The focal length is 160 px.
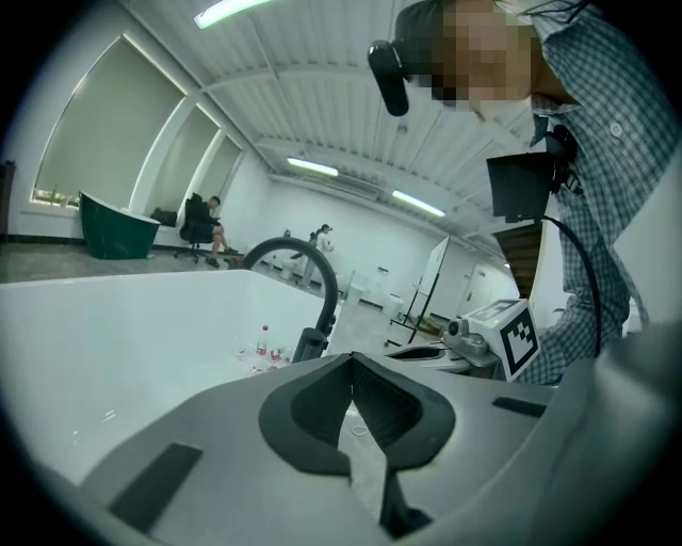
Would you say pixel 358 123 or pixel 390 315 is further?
pixel 390 315

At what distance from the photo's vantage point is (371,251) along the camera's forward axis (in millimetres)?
4284

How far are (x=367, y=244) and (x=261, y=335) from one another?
3.751m

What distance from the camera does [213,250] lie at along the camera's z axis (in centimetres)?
243.9

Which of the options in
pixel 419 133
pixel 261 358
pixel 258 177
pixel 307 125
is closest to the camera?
pixel 261 358

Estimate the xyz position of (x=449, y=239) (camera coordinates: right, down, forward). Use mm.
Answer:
(1365, -439, 1890)

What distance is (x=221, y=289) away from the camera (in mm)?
791

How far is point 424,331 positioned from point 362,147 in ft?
13.204

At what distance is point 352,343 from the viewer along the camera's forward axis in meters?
1.910

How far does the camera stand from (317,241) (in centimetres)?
372.7

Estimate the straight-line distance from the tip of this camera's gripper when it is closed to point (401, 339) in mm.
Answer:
2870

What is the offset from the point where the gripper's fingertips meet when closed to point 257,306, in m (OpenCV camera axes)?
(-0.616, 0.182, 0.903)

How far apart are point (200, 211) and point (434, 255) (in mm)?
4172

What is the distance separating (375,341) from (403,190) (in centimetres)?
310.7

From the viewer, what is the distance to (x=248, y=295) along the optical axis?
3.356ft

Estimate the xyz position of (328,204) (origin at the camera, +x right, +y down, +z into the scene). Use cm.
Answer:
(-47.1, -189.5, 423.3)

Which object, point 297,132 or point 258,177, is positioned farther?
point 258,177

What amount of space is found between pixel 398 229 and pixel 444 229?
1344mm

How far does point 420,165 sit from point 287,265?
343.8cm

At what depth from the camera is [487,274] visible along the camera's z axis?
4147 millimetres

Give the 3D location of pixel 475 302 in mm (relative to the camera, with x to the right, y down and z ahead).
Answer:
(4120, 946, 4242)

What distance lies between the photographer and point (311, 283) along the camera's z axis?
4277 millimetres

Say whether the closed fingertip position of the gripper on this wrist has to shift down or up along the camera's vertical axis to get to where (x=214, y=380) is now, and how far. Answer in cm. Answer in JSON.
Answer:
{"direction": "down", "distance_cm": 48.8}

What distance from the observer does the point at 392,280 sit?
4316mm

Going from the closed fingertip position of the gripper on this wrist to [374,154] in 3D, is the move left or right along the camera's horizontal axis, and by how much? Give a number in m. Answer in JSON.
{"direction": "right", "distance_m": 0.517}

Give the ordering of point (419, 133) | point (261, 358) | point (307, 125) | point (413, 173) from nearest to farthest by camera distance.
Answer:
point (261, 358)
point (419, 133)
point (307, 125)
point (413, 173)
